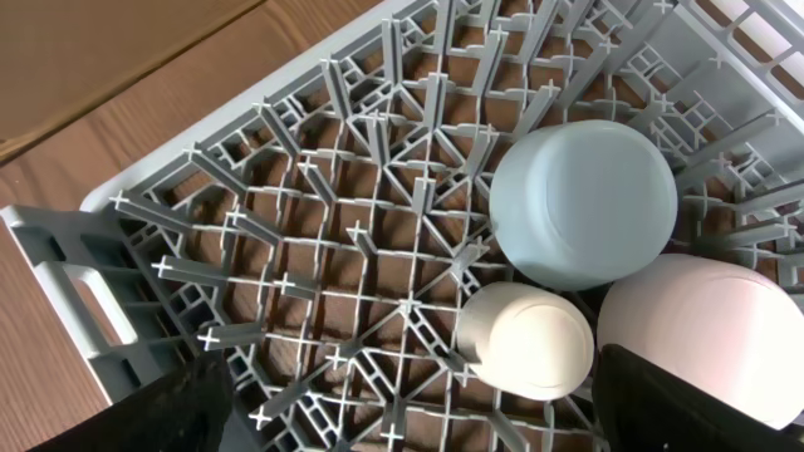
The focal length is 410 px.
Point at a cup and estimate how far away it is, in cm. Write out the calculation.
Location: (525, 342)
Opposite edges: (507, 392), (542, 288)
Size in the image = √((542 − 507)² + (392 − 288)²) = 110 px
True size ≈ 6.1 cm
Distance from the camera = focal length × true size / size in the image = 410 × 6.1 / 110 = 22.7 cm
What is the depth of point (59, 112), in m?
0.368
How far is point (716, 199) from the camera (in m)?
0.330
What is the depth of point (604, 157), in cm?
25.0
